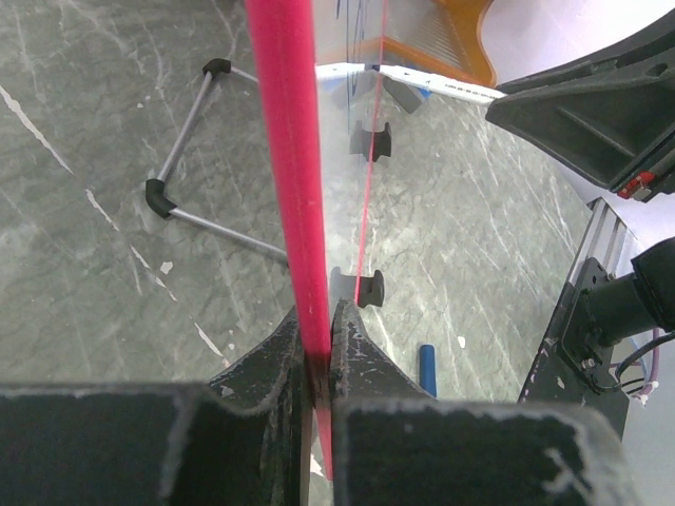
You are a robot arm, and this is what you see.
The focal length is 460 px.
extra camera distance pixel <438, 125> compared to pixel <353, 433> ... 0.495m.
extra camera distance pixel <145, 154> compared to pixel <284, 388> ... 0.213m.
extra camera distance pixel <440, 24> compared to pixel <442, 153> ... 0.129m.
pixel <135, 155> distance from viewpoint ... 0.290m.
